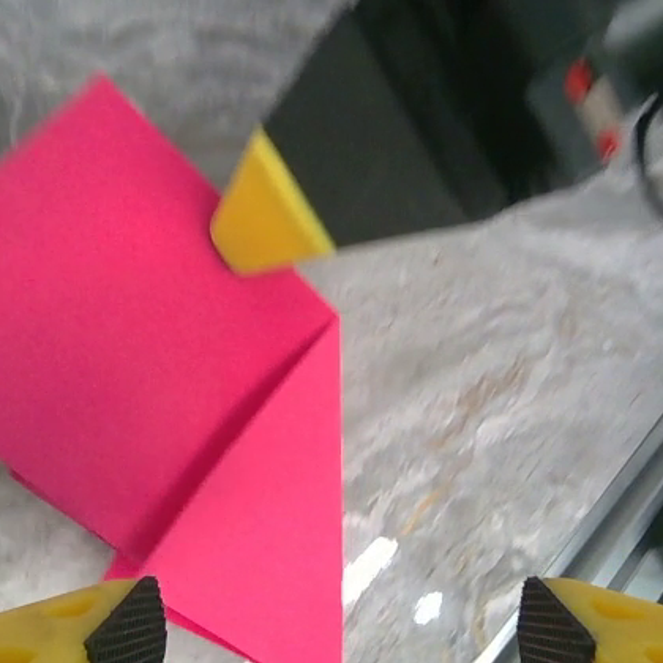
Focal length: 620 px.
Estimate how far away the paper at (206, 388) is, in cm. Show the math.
Physical size ≈ 9.5 cm
Endpoints: (73, 519), (310, 287)
Size in the image = √((310 - 73)² + (519 - 287)²) = 332 px
Distance = focal length × physical size / size in the image = 620 × 9.5 / 332 = 17.7 cm
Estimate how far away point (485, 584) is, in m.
0.27
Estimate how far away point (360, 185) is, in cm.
15.2
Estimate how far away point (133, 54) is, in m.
0.25
